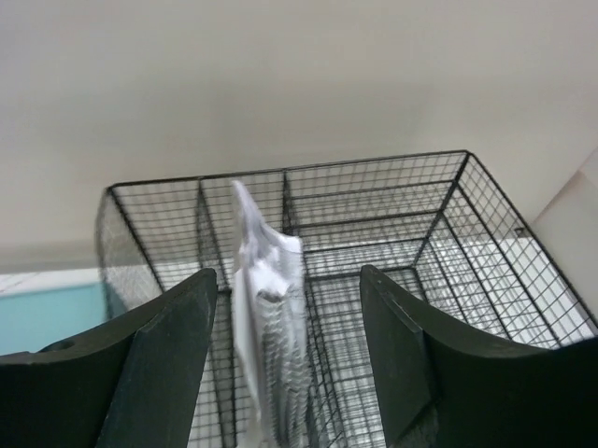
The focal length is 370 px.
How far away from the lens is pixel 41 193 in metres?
0.487

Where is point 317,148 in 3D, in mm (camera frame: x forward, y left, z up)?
(478, -21, 100)

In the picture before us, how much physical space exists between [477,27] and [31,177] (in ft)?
1.802

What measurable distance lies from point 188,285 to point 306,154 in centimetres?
38.3

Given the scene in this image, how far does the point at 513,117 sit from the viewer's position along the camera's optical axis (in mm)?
469

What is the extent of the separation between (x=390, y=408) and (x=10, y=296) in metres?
0.451

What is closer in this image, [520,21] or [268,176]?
[520,21]

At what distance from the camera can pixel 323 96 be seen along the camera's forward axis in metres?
0.418

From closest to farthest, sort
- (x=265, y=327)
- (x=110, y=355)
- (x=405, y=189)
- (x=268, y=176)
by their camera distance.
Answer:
(x=110, y=355) < (x=265, y=327) < (x=268, y=176) < (x=405, y=189)

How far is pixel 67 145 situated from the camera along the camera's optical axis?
431 mm

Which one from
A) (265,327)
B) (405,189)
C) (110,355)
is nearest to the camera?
(110,355)

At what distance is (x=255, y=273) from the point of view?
28.0cm

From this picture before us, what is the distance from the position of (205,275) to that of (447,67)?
388mm

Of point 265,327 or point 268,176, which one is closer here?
point 265,327

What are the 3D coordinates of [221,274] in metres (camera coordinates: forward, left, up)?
(0.558, 0.119, -0.073)

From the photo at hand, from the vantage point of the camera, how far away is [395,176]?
0.522 m

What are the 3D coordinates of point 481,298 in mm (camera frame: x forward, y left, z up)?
(574, -283, -112)

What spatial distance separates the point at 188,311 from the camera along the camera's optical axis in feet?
0.364

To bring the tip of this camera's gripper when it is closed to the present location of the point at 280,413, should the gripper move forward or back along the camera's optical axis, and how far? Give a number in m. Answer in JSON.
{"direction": "forward", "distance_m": 0.116}

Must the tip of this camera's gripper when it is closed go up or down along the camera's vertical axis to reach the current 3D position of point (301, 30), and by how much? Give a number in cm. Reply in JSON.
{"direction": "up", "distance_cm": 21.0}

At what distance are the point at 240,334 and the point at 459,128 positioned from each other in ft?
1.258

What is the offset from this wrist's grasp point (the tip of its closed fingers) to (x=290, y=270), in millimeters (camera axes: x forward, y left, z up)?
(148, 3, -16)

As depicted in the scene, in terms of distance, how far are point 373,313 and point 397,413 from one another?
34mm

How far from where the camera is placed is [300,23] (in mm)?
352

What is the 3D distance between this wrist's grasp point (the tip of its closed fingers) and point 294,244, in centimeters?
15.5

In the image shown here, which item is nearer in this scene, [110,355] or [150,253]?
[110,355]

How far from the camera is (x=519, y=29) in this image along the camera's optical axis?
0.378 m
